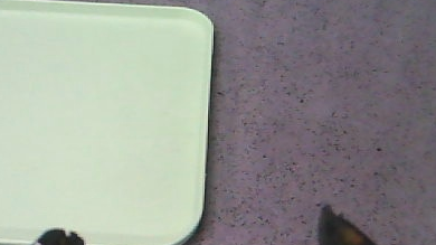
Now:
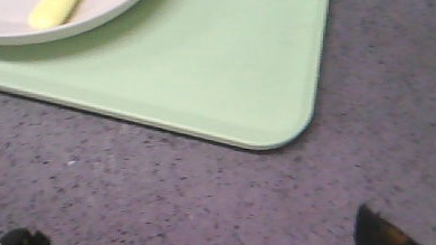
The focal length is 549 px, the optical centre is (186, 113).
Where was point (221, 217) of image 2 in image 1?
out of view
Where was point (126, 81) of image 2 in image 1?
[20, 209]
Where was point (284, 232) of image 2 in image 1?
out of view
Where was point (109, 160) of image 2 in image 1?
out of view
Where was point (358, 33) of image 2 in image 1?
[241, 133]
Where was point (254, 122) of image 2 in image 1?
[149, 229]
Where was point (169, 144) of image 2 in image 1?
out of view
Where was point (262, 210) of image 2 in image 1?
out of view
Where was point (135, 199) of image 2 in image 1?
out of view
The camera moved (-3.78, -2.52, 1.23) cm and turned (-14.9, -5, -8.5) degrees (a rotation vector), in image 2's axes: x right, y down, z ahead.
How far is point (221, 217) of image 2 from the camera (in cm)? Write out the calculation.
Same point in image 1: out of view, so can't triangulate
Depth by eye ≈ 30.4 cm
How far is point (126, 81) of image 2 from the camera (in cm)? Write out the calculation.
Same point in image 1: (20, 209)
Lens distortion: small
Corrected for the turn = (20, 209) rotated by (14.9, 5, 8.5) degrees = (70, 44)
Parallax in x = 70 - 126 = -56 px
Pixels from centre = 70 - 186 = -116 px
Depth = (focal length · move right - pixels from centre · move ahead) / parallax = (549 · (-3.78) - (-116) · 1.23) / (-56) = (-2075.22 - (-142.68)) / (-56) = -1932.54 / (-56) = 34.5 cm
